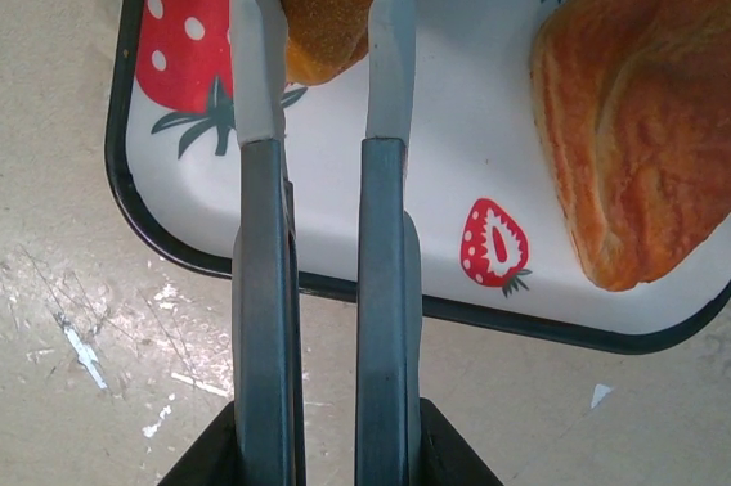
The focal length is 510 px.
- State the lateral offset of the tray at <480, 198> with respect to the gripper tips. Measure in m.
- 0.063 m right.
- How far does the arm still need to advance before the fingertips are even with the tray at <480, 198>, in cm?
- 12.8 cm along the approach axis.
